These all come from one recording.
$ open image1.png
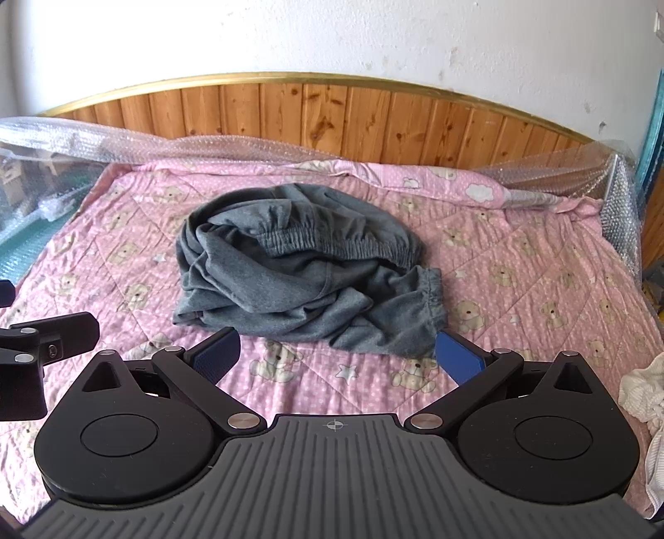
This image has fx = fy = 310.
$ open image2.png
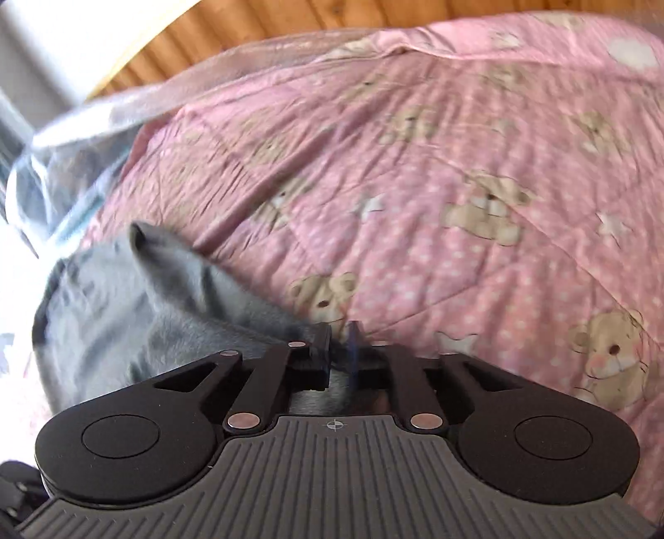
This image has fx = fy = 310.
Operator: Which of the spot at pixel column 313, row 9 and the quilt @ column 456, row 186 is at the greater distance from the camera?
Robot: the spot at pixel column 313, row 9
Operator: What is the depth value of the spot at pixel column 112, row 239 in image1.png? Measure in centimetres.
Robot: 45.6 centimeters
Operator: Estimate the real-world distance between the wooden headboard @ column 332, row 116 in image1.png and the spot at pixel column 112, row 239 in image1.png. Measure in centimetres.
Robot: 50.1 centimeters
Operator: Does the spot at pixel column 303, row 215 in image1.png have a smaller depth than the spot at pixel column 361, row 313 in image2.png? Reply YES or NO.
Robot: NO
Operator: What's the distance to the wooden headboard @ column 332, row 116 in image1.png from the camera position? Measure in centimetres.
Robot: 59.4 centimeters
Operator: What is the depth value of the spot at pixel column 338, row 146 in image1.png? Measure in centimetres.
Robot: 64.0 centimeters
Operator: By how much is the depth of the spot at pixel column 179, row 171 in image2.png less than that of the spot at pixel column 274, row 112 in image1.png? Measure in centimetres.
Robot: 16.8 centimeters
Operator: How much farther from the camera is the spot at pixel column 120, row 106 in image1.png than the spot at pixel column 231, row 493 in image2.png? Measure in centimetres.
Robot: 49.0 centimeters
